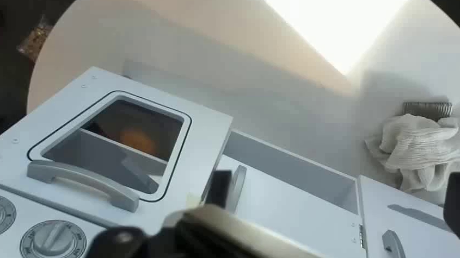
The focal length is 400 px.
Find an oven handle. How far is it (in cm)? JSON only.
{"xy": [44, 169], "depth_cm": 43.4}
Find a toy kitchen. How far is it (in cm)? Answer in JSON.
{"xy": [105, 161], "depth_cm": 51.3}
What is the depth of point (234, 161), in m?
0.596
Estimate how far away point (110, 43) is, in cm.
71.0
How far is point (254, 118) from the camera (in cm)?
75.1
